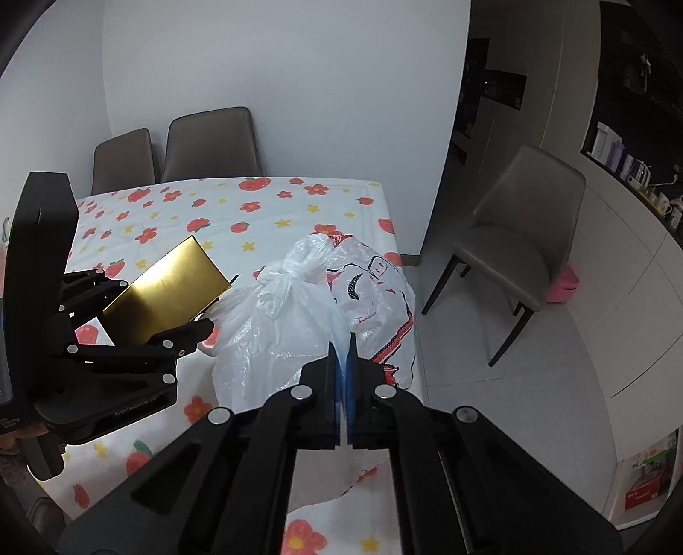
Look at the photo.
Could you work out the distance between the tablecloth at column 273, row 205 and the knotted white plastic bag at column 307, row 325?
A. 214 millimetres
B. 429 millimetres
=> B
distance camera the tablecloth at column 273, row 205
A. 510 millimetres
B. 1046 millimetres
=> A
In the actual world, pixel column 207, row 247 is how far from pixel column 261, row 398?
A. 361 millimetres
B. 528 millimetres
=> A
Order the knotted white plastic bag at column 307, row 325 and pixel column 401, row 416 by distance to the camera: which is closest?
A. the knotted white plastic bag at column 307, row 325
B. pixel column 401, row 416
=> B
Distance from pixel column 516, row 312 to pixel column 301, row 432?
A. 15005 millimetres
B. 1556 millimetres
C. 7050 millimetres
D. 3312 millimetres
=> B
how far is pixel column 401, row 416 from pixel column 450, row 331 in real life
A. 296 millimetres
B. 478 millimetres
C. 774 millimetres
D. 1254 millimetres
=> D
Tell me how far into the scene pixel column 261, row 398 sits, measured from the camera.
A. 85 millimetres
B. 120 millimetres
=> B
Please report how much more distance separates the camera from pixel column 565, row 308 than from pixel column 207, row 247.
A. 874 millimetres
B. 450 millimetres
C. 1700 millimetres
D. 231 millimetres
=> A
